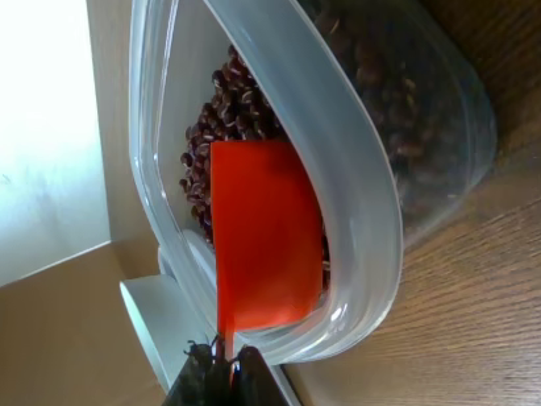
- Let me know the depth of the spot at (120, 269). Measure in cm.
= 120.3
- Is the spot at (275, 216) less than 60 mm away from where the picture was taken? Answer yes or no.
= No.
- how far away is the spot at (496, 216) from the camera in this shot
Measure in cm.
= 14.1
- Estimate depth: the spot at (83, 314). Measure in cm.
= 112.6
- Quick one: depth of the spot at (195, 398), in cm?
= 6.8
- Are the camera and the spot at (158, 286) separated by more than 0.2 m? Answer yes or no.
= Yes.
